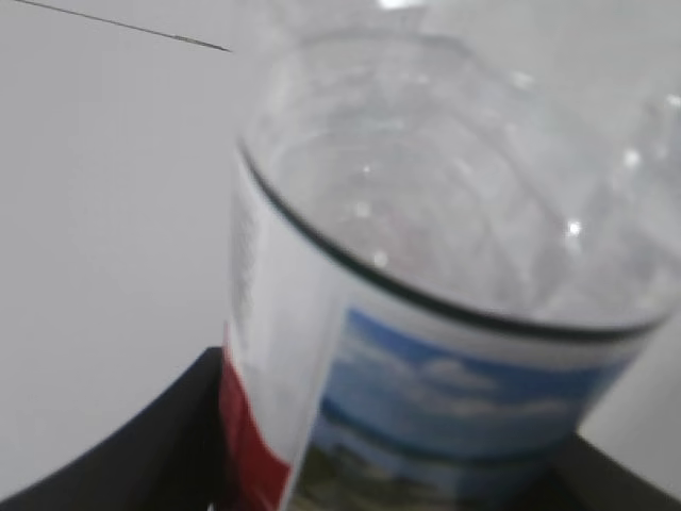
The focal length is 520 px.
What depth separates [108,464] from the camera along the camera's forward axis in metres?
0.070

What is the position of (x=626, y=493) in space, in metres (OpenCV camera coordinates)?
(0.037, 0.033, 0.067)

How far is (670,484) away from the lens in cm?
20.5

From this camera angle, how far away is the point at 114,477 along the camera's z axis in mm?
68

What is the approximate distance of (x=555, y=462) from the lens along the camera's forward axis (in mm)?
75

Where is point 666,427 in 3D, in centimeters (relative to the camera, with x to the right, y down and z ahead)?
(13.2, 7.6, 21.3)

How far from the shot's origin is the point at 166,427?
8.0cm

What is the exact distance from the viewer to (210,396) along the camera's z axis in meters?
0.093

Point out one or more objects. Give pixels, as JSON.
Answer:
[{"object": "bottle", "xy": [447, 213]}]

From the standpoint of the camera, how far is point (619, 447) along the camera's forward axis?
0.235m

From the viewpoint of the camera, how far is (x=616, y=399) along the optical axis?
0.241 meters
